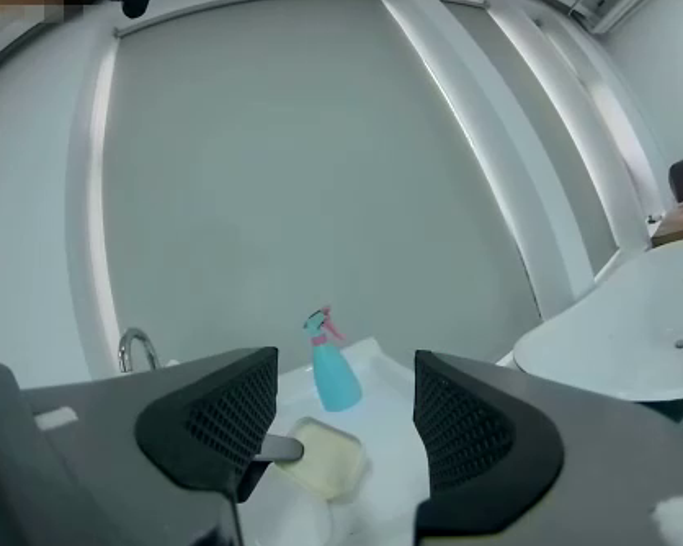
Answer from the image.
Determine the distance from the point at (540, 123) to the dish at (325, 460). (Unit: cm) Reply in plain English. Around 178.9 cm.
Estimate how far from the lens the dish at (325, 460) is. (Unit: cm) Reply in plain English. Roughly 27.9 cm from the viewpoint.
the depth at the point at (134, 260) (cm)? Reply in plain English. Maybe 67.3 cm.
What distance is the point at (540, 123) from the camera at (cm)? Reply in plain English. It's 104.4 cm away.
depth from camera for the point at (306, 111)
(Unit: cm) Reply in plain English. Approximately 81.4 cm.
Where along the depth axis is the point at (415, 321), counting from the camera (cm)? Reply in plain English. 82.3 cm.
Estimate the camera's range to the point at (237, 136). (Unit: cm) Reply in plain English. About 76.1 cm from the camera.
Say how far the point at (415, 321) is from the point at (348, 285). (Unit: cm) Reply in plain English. They're about 26.2 cm apart.
